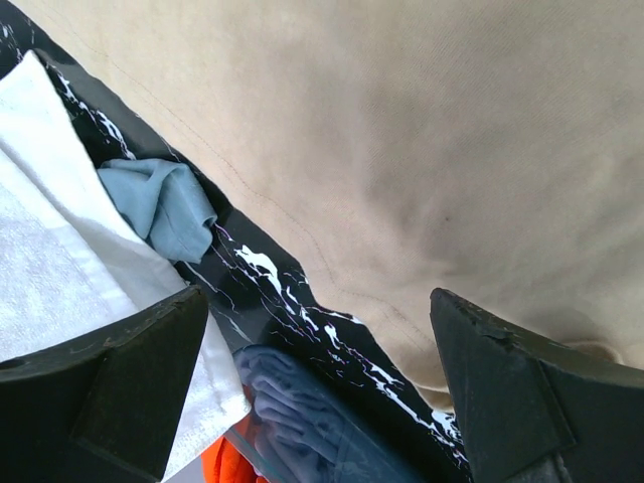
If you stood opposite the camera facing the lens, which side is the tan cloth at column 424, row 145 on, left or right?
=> left
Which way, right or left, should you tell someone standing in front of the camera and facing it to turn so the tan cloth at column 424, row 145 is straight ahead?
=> left
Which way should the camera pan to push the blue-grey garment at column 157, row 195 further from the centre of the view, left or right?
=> right
